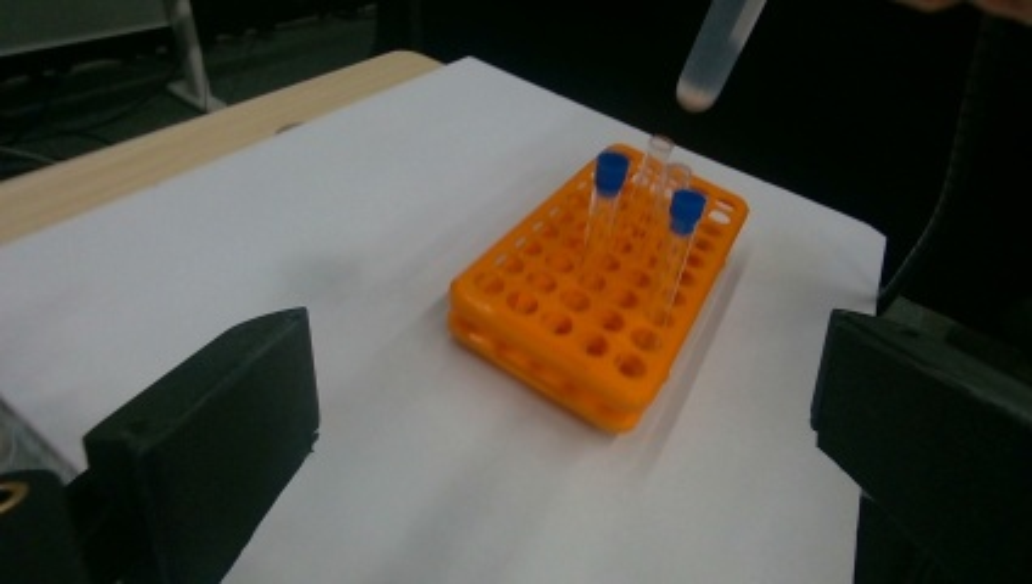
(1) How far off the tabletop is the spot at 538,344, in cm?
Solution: It's 4.7cm up.
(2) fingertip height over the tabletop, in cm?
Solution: I'd estimate 17.4cm.
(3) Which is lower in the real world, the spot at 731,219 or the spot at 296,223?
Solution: The spot at 296,223 is lower.
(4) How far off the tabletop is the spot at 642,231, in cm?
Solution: Its height is 4.8cm.
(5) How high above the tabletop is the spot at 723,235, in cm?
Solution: It's 4.8cm up.
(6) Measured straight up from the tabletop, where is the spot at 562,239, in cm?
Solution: It's 4.9cm up.
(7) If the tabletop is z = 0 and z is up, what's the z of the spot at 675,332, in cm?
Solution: Its height is 4.8cm.
